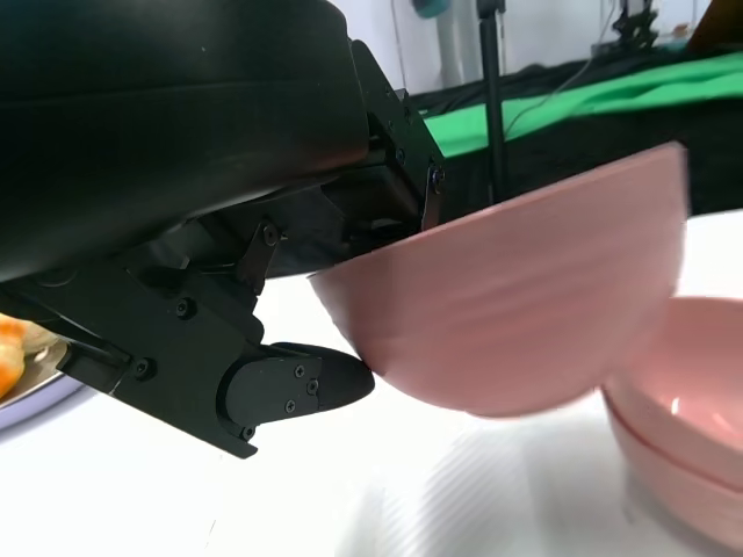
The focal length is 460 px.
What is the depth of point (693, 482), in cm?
16.0
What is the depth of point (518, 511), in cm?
22.0
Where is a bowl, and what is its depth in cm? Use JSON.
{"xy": [496, 313], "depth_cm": 10.0}
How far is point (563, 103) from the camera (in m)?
0.75
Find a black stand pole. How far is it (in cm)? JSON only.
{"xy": [496, 165], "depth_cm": 74.5}
